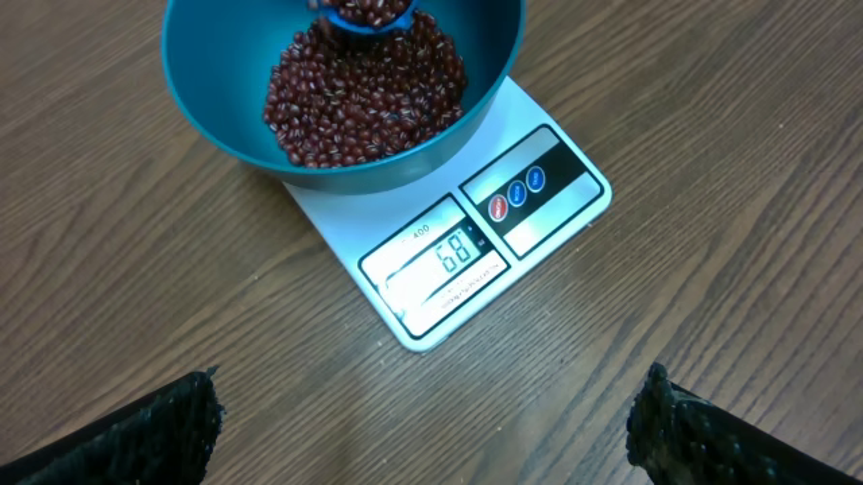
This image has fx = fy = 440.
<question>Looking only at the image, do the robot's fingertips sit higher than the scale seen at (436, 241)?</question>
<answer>no</answer>
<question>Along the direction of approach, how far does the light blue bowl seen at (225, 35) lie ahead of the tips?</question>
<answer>0.188 m</answer>
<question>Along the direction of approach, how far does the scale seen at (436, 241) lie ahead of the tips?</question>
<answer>0.153 m</answer>
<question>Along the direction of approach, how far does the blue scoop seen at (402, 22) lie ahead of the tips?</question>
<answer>0.220 m</answer>
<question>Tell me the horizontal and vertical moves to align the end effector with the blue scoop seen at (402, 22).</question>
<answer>left 0.018 m / up 0.076 m</answer>
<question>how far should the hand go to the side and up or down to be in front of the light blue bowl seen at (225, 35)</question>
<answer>left 0.111 m / up 0.070 m</answer>
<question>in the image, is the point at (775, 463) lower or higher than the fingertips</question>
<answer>lower</answer>
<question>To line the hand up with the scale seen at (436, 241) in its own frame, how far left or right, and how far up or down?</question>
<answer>right 0.002 m / down 0.036 m</answer>
